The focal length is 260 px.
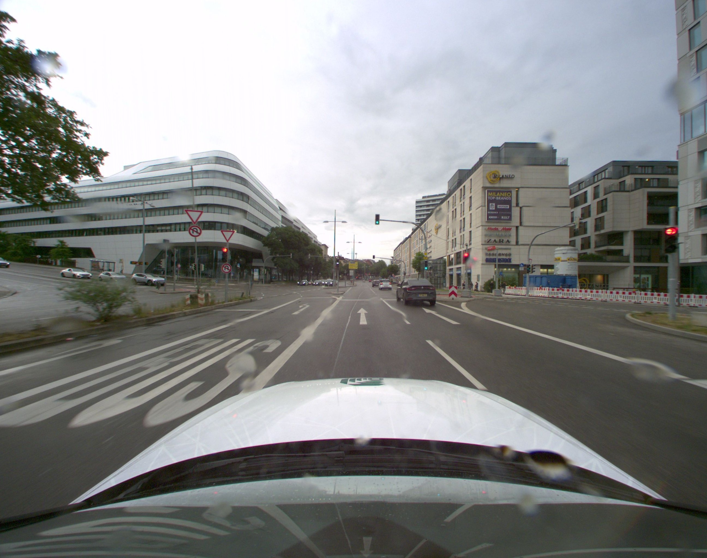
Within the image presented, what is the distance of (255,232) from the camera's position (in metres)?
67.9

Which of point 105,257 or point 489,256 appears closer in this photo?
point 489,256

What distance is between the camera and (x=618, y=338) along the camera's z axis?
6.69 meters

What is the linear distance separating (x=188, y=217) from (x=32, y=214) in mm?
99806

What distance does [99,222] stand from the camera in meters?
64.2

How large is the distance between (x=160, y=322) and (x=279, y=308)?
559 cm

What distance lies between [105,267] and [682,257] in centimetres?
10470

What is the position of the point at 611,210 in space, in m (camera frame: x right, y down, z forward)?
(43.19, -11.21, 45.07)

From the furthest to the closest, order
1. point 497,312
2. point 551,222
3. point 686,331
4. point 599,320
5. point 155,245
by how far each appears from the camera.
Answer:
point 155,245
point 551,222
point 497,312
point 599,320
point 686,331

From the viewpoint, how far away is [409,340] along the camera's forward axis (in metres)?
6.69

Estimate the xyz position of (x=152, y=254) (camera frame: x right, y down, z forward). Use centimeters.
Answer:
(-4980, -550, 6411)

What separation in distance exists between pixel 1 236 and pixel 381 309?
4431 inches

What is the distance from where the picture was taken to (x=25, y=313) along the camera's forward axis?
40.3 feet

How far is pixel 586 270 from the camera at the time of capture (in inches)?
1799

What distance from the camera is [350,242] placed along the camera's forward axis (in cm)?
7642

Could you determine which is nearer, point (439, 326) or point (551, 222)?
point (439, 326)

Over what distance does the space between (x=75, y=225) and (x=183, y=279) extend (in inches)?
1754

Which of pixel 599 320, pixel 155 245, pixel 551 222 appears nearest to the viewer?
pixel 599 320

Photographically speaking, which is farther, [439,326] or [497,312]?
[497,312]

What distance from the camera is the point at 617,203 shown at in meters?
44.4

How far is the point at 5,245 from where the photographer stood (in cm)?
7041

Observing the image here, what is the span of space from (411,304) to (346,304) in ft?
12.8

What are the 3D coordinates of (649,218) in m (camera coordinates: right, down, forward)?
(48.83, -9.85, 44.44)
